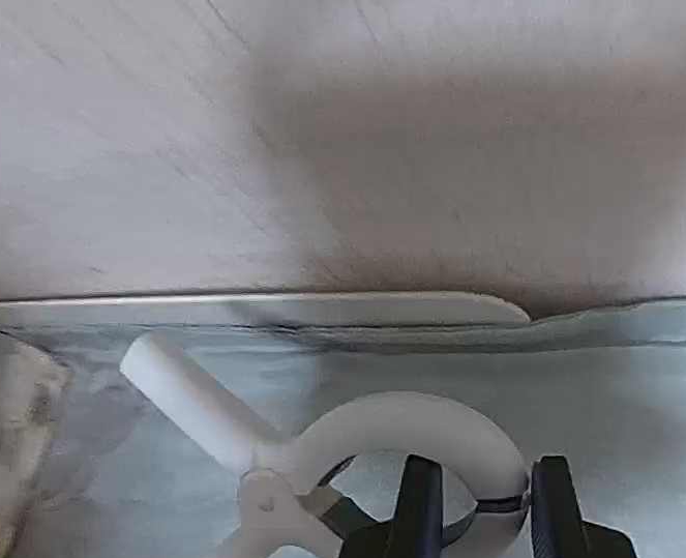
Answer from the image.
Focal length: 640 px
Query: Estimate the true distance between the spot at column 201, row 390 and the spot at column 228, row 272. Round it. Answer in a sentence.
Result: The distance from the spot at column 201, row 390 to the spot at column 228, row 272 is 0.11 m.
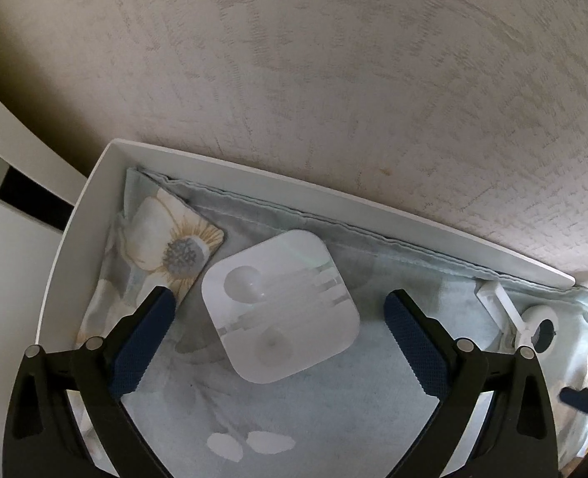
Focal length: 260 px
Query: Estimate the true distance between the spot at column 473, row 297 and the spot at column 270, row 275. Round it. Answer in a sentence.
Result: The distance from the spot at column 473, row 297 to the spot at column 270, row 275 is 0.11 m.
